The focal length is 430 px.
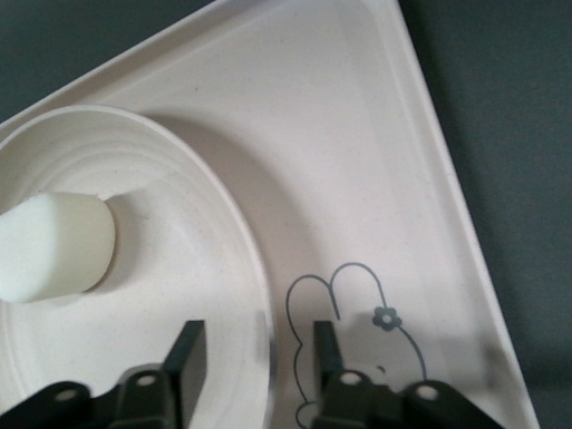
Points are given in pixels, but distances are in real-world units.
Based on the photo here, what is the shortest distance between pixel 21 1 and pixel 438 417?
291 mm

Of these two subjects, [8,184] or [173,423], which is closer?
[173,423]

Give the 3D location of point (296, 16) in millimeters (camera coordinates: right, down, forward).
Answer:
(4, -82, 176)

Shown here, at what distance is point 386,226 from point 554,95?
7.2 cm

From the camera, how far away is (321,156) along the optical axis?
174 mm

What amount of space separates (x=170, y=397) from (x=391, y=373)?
0.087 meters

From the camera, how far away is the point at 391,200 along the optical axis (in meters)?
0.164

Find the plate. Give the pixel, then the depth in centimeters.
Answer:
(185, 253), 19.8 centimeters

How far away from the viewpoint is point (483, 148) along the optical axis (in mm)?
154

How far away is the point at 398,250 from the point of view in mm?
164

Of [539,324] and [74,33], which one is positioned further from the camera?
[74,33]

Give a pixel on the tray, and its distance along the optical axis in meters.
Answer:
(364, 142), 0.167 meters

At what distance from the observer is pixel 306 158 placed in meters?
0.177

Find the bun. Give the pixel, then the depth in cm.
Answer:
(46, 246), 17.9 cm

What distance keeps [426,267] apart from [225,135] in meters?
0.100

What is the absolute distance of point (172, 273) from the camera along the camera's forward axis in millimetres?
201

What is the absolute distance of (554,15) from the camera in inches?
5.71

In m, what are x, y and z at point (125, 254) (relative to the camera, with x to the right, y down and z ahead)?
(-0.078, 0.019, 0.209)

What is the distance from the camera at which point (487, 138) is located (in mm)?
153

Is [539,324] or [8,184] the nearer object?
[539,324]
